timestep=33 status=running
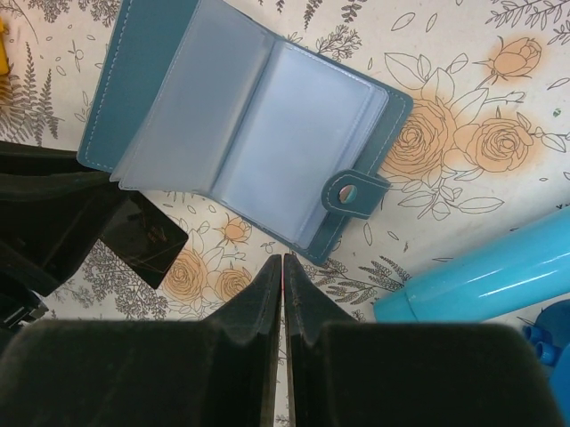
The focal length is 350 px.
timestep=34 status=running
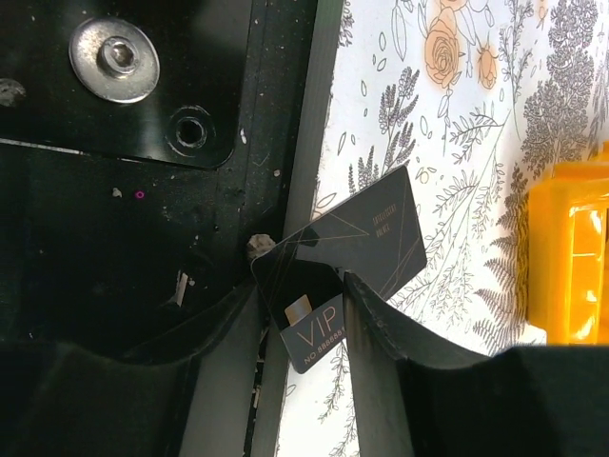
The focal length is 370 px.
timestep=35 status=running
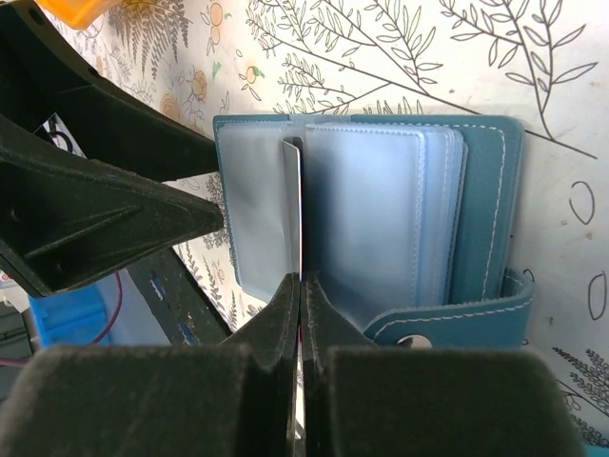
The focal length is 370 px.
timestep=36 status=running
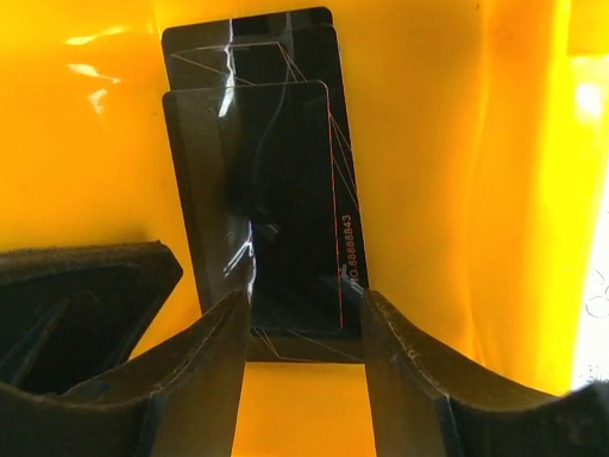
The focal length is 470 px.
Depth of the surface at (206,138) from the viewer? It's 14.9 cm away.
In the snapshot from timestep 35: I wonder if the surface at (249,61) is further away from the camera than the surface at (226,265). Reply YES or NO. NO
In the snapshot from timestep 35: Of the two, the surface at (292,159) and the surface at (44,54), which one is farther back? The surface at (44,54), I'd say.
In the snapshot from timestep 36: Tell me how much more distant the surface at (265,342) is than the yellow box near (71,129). 5.5 cm, approximately.
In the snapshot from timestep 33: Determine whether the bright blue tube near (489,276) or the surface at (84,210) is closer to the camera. The bright blue tube near (489,276) sits closer.
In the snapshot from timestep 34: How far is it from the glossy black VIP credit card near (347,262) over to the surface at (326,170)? About 3.8 cm.
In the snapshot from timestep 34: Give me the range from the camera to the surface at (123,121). It's about 9.4 cm away.
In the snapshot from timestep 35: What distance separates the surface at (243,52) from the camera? Roughly 18.5 cm.
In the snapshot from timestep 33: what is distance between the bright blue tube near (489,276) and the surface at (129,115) Estimated: 18.6 cm.
